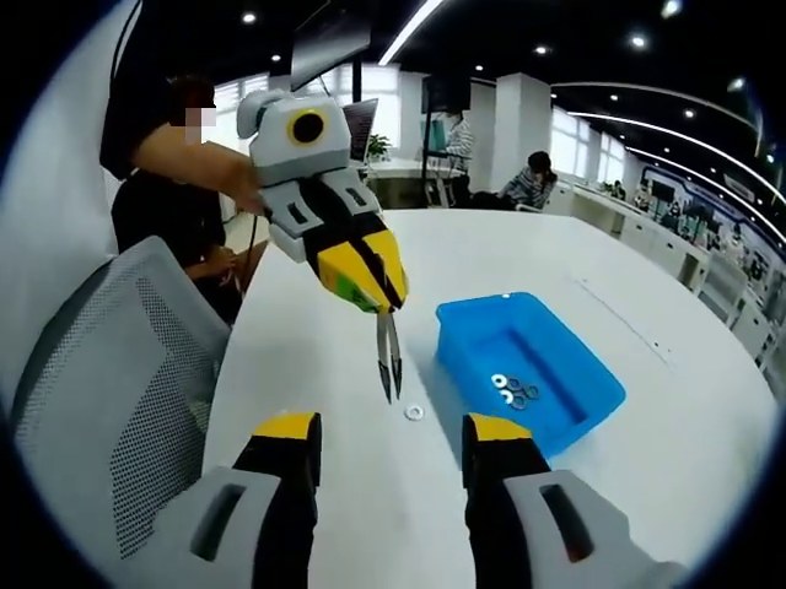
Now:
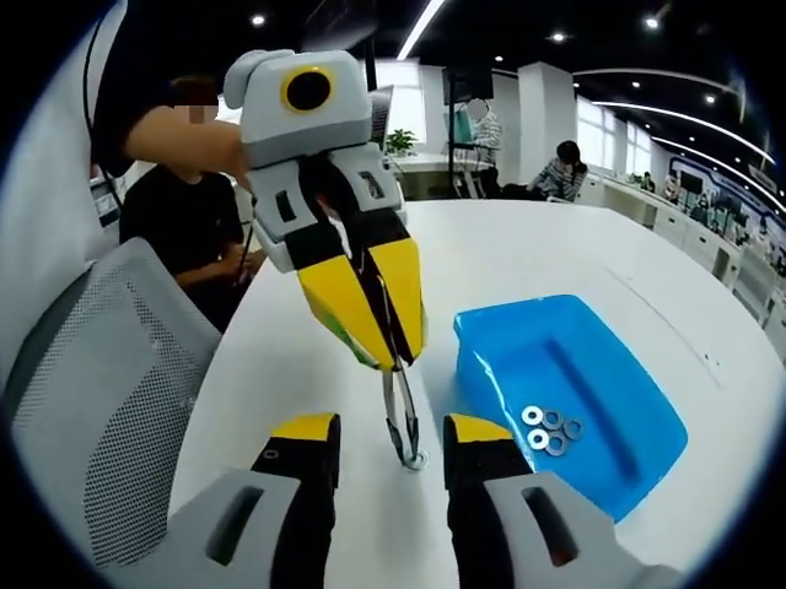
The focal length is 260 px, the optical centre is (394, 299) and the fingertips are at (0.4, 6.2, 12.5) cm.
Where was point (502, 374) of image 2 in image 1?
[474, 352]
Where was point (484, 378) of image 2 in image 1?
[460, 353]
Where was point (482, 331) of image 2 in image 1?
[457, 319]
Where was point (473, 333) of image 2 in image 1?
[451, 319]
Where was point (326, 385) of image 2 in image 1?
[317, 367]
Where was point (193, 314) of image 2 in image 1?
[204, 309]
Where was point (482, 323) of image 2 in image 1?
[457, 312]
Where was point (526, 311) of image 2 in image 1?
[492, 305]
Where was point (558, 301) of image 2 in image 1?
[518, 298]
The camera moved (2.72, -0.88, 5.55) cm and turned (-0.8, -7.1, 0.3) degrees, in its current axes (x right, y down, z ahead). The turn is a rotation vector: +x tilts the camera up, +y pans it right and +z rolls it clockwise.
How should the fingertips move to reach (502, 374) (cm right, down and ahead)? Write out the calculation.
Same point in image 1: (474, 352)
Lens distortion: too large to triangulate
Estimated depth ≈ 19.0 cm
Right of the camera ≈ 8.7 cm
Down from the camera ≈ 6.0 cm
From the fingertips = (right, down, depth) − fingertips = (8.7, 6.0, 19.0) − (0.4, 6.2, 12.5) = (8.3, -0.2, 6.5) cm
Is that point where the fingertips would close? no
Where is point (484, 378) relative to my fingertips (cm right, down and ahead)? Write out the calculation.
Same point in image 1: (460, 353)
Lens distortion: too large to triangulate
Estimated depth ≈ 14.3 cm
Right of the camera ≈ 5.3 cm
Down from the camera ≈ 4.7 cm
From the fingertips = (right, down, depth) − fingertips = (5.3, 4.7, 14.3) − (0.4, 6.2, 12.5) = (4.9, -1.5, 1.8) cm
Is that point where the fingertips would close? no
